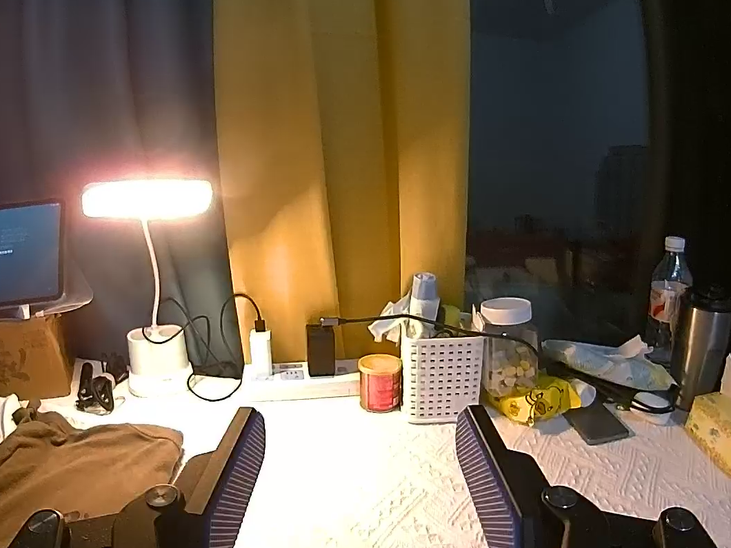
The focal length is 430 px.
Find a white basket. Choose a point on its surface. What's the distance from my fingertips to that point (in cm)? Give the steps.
Where the fingertips would meet: at (363, 418), depth ≈ 12.9 cm
White basket: at (440, 367), depth ≈ 49.7 cm
Ahead = object depth - fingertip depth = 49.7 - 12.9 = 36.8 cm
Right of the fingertips ≈ 9.5 cm
Down from the fingertips ≈ 4.2 cm
Straight-line distance = √(ahead² + right² + down²) = √(36.8² + 9.5² + 4.2²) = 38.2 cm
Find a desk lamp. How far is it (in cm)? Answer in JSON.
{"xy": [156, 357], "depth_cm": 58.9}
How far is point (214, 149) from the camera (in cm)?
54.3
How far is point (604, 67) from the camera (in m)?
0.74
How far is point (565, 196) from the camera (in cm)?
76.3
